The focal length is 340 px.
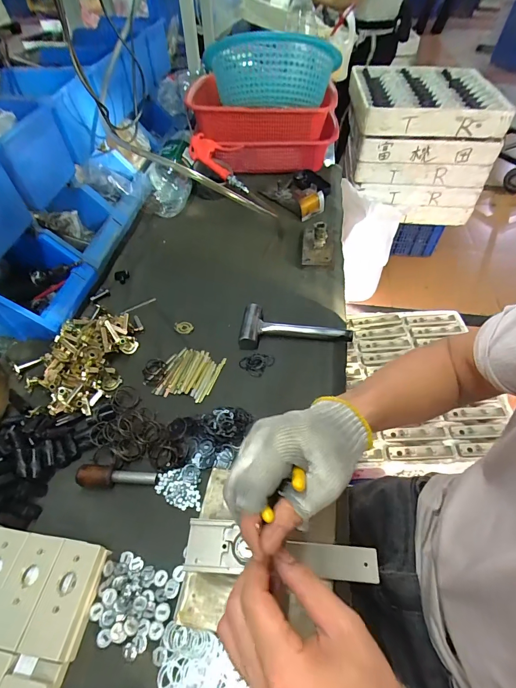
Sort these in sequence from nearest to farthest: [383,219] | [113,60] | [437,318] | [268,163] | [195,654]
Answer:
1. [195,654]
2. [113,60]
3. [268,163]
4. [437,318]
5. [383,219]

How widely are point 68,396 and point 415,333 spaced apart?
0.97m

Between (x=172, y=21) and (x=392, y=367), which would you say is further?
(x=172, y=21)

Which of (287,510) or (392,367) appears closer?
(287,510)

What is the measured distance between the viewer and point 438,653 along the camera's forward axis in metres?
0.38

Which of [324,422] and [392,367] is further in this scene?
[392,367]

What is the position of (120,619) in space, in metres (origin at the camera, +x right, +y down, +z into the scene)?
(-0.136, 0.274, 0.341)

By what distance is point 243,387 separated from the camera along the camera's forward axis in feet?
1.66

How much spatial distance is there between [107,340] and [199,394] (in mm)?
179

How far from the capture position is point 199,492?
41.7 centimetres

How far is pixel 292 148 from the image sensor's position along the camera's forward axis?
33.14 inches

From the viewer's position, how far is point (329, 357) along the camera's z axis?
52.7 cm

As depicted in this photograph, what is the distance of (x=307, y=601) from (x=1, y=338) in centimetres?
61.3

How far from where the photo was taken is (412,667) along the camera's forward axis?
0.39m

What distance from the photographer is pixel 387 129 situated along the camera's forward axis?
1360 millimetres

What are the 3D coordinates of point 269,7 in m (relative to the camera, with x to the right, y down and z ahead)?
(0.050, -1.457, 1.485)

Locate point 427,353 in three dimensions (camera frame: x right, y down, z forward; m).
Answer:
(0.205, 0.012, 0.414)

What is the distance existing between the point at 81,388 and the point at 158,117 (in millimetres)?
804

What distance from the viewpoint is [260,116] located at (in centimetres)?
79.5

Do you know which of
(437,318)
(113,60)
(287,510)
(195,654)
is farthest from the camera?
(437,318)

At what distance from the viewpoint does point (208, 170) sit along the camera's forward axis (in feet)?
2.62

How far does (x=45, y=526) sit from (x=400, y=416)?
0.43 metres

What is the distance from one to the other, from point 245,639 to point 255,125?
94.9 centimetres
